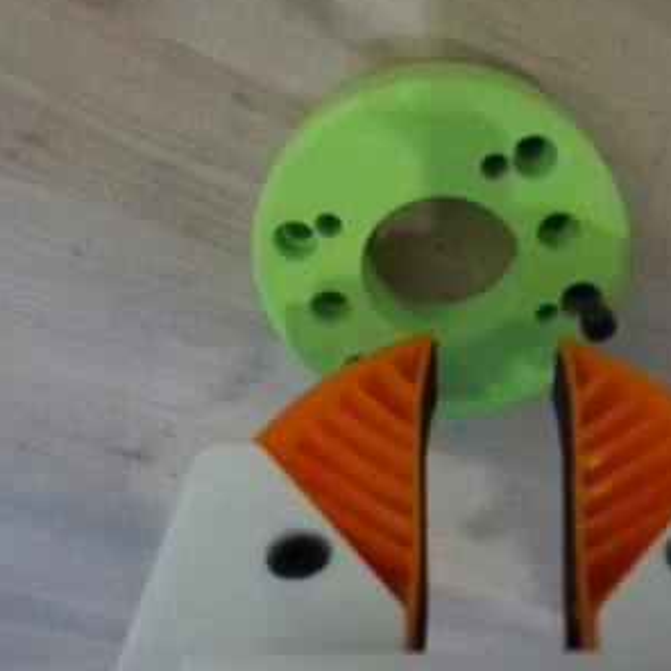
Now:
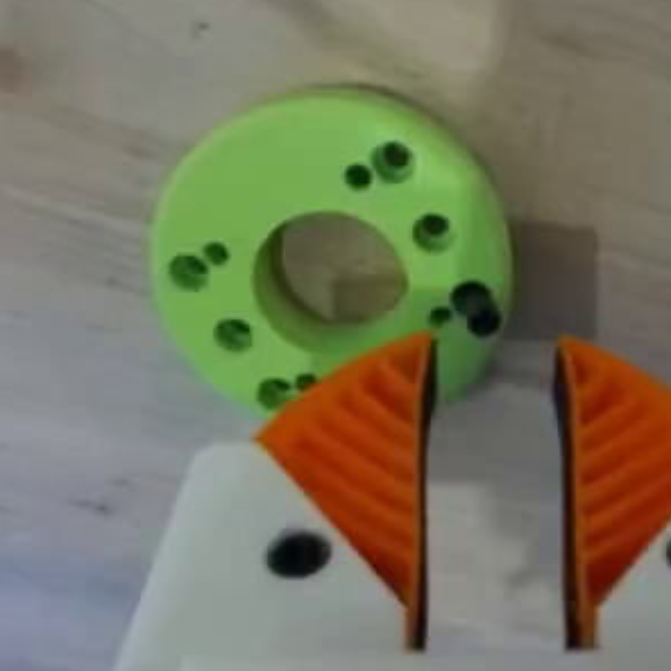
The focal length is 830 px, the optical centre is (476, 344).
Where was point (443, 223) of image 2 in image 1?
[566, 221]
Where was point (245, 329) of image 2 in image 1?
[338, 302]
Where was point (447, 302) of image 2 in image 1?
[557, 300]
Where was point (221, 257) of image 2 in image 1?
[332, 229]
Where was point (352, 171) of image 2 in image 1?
[490, 159]
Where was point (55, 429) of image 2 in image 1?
[99, 374]
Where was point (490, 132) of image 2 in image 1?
[620, 130]
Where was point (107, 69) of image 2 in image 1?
[224, 5]
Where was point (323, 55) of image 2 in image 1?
[464, 26]
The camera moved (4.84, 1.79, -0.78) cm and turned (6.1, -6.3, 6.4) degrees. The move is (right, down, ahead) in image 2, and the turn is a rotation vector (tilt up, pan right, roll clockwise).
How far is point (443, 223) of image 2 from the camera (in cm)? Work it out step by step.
Match in image 1: (566, 221)
Lens distortion: small
Corrected for the turn = (566, 221) rotated by (-6.1, 6.3, -6.4) degrees = (649, 294)
Disparity in x = 649 - 443 = 206 px
Pixels from centre = 649 - 476 = 173 px
Depth = (focal length * move right - pixels from centre * move ahead) / disparity = (830 * 4.84 - 173 * (-0.78)) / 206 = (4017.2 - (-134.94)) / 206 = 4152.14 / 206 = 20.2 cm
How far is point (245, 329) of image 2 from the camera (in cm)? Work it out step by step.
Match in image 1: (338, 302)
Lens distortion: small
Corrected for the turn = (338, 302) rotated by (-6.1, 6.3, -6.4) degrees = (431, 401)
Disparity in x = 431 - 245 = 186 px
Pixels from centre = 431 - 476 = -45 px
Depth = (focal length * move right - pixels from centre * move ahead) / disparity = (830 * 4.84 - (-45) * (-0.78)) / 186 = (4017.2 - 35.1) / 186 = 3982.1 / 186 = 21.4 cm
